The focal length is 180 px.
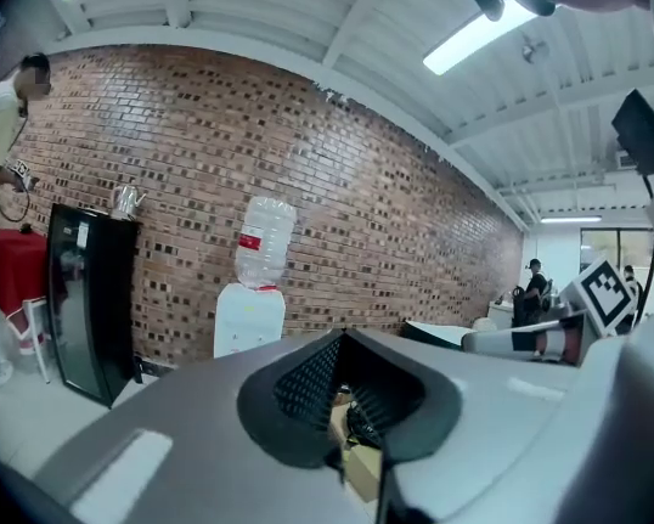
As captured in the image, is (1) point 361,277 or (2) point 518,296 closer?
(1) point 361,277

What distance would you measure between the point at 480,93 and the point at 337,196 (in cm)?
177.8

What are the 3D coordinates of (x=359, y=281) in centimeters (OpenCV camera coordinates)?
(24.9, 15.4, 141.3)

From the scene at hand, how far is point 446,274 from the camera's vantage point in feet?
5.878

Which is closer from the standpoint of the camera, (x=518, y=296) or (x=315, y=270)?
(x=315, y=270)

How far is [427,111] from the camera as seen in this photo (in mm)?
1458

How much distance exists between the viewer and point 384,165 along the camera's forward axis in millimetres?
1374

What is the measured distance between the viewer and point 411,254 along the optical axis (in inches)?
61.94

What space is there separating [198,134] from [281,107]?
0.593 metres

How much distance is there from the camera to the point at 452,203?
1.732 metres

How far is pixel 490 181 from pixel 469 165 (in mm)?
851

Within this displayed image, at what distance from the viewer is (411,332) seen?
5.031 feet

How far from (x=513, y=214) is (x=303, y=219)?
400.5 centimetres

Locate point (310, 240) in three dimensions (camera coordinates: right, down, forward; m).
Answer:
(-0.113, -0.149, 1.249)

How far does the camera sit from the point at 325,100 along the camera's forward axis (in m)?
1.136

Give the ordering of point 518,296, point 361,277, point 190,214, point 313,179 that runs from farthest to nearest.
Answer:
point 518,296
point 361,277
point 313,179
point 190,214

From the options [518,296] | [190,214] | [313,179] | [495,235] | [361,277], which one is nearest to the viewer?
[190,214]

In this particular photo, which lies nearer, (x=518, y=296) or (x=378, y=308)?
(x=378, y=308)

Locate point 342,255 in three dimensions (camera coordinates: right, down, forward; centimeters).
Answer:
(11.0, -4.4, 134.0)

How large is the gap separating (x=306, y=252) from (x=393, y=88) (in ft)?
6.067

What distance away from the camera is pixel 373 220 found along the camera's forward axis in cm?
139.6

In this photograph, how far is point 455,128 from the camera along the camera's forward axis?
1.542 m

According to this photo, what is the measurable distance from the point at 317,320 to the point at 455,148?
2.566 metres
